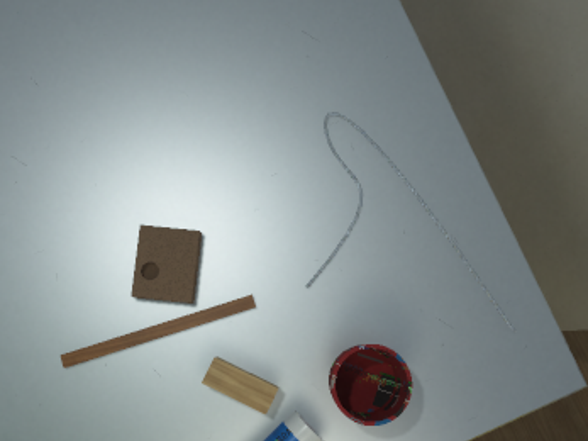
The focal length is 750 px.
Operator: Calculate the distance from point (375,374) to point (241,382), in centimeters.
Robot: 13.4 cm
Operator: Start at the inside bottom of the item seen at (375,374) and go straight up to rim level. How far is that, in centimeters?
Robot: 7.3 cm
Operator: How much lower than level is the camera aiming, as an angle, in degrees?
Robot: 81°
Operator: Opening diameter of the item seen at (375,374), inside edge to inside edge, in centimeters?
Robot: 6.5 cm
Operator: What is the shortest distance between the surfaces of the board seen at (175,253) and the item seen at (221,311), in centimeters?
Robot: 0.9 cm
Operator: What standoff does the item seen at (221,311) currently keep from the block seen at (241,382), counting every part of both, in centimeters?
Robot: 3.5 cm
